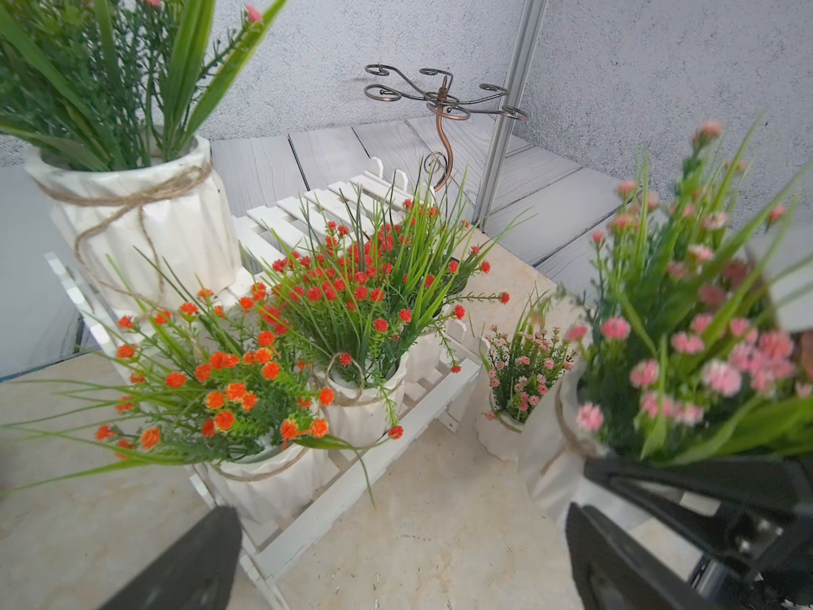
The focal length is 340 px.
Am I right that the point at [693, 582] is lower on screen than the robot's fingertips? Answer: yes
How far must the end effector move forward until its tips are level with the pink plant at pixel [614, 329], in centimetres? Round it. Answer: approx. 8 centimetres
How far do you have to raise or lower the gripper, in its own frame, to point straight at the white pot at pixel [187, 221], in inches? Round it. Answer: 2 inches up
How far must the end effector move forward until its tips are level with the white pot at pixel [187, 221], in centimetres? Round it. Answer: approx. 14 centimetres
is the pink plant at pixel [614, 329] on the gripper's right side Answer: yes
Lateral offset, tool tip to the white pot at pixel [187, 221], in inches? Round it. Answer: 5 inches to the left
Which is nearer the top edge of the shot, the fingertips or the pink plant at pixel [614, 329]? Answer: the pink plant at pixel [614, 329]
